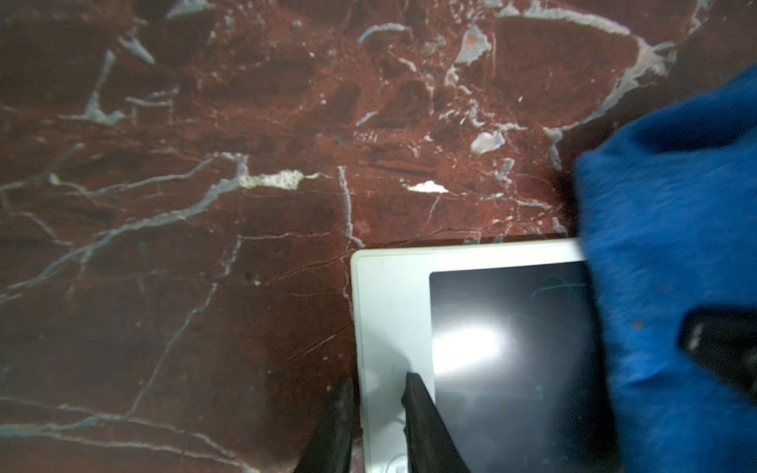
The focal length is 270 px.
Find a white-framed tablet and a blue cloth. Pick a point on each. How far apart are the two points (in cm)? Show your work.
White-framed tablet: pixel (408, 283), depth: about 9.5 cm
Blue cloth: pixel (666, 186), depth: about 8.0 cm
Gap in the image plane: about 8.1 cm
Depth gap = 9.5 - 8.0 = 1.5 cm
Total distance = sqrt(gap in the image plane^2 + depth gap^2) = sqrt(8.1^2 + 1.5^2) = 8.2 cm
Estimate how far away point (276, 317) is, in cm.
9.3
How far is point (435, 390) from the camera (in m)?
0.099
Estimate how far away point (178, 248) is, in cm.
8.7
